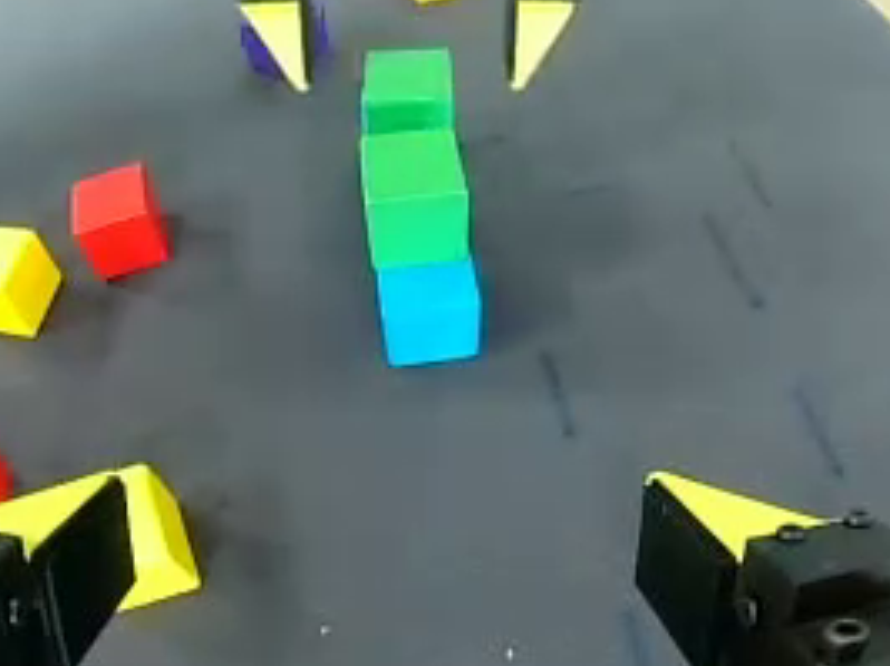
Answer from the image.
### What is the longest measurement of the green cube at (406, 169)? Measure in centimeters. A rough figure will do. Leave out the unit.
4

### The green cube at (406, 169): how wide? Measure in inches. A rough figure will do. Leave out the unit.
1

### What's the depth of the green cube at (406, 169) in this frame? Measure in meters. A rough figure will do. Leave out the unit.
0.21

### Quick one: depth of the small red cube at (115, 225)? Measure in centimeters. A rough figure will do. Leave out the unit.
25

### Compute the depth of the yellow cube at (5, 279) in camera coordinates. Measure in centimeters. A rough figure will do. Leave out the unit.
23

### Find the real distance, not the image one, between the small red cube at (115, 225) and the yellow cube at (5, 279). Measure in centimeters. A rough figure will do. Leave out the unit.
5

